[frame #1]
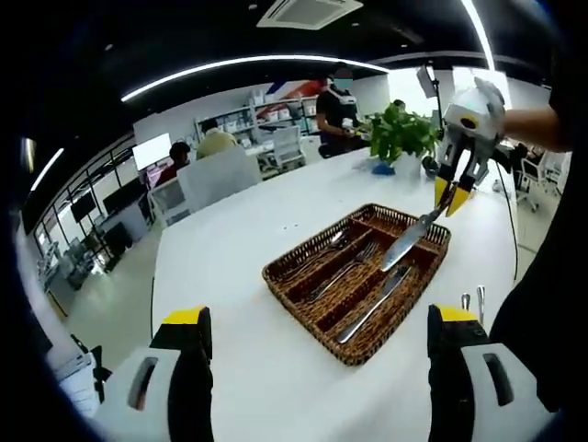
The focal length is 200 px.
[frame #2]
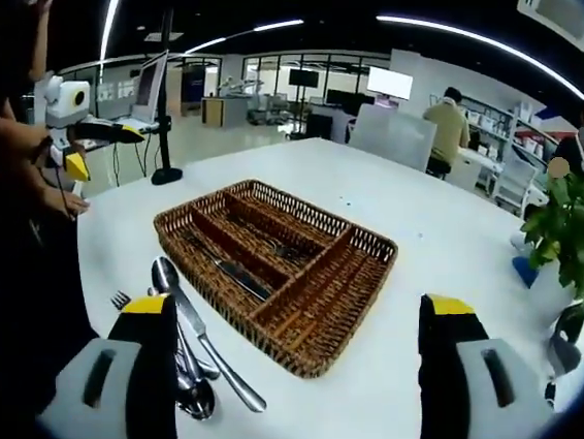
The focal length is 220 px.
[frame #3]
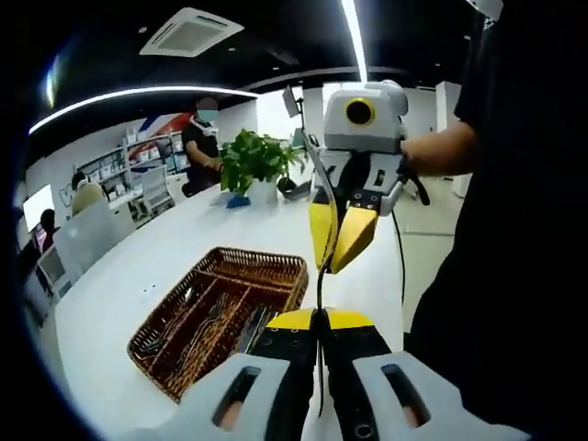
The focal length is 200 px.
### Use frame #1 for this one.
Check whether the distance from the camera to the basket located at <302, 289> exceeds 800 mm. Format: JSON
{"result": false}

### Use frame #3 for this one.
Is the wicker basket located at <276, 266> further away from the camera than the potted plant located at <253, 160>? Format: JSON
{"result": false}

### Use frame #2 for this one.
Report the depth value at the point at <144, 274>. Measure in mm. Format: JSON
{"result_mm": 286}

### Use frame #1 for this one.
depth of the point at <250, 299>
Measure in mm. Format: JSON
{"result_mm": 375}

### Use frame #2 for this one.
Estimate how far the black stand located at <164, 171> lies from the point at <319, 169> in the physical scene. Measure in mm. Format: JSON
{"result_mm": 502}

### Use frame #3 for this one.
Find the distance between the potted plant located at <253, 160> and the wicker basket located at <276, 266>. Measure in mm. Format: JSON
{"result_mm": 431}

